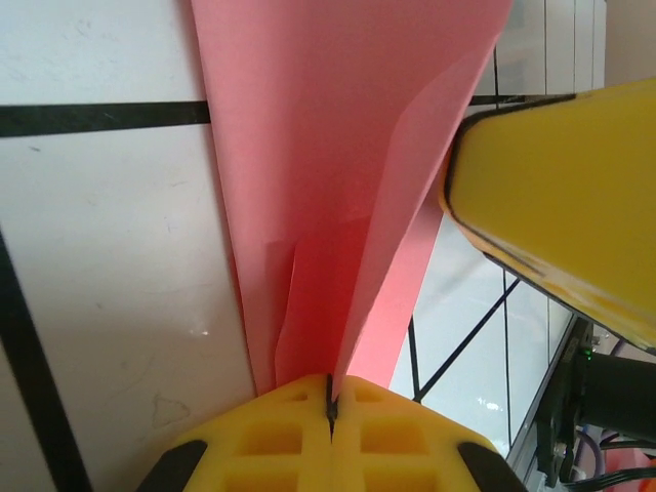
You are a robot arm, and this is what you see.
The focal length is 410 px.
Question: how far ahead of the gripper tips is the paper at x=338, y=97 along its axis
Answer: 25 millimetres

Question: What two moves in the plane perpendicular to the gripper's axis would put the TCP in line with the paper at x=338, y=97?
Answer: right: 1 millimetre, up: 62 millimetres

